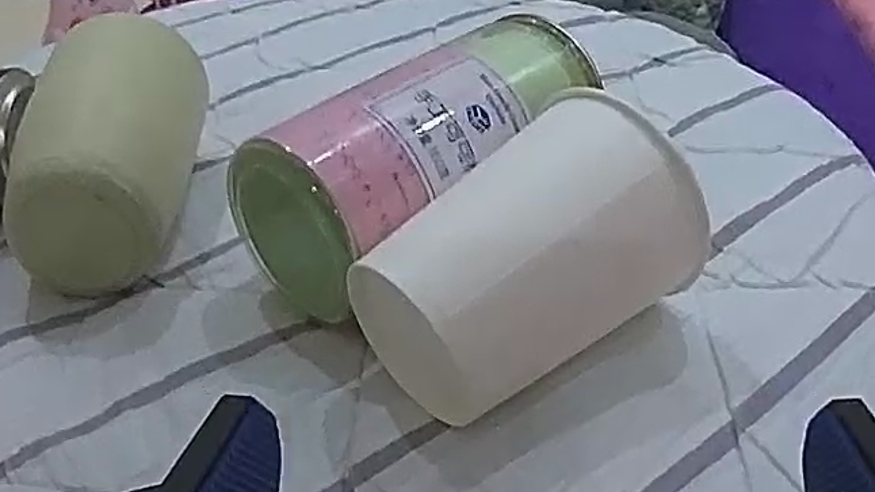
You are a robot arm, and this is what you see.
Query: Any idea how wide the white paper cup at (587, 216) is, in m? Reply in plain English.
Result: The physical width of the white paper cup at (587, 216) comes out to 0.057 metres.
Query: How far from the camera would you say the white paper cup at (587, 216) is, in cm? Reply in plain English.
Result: In this image, the depth of the white paper cup at (587, 216) is roughly 21.9 centimetres.
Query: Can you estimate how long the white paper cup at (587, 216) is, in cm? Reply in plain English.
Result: At full length, the white paper cup at (587, 216) measures close to 10.0 centimetres.
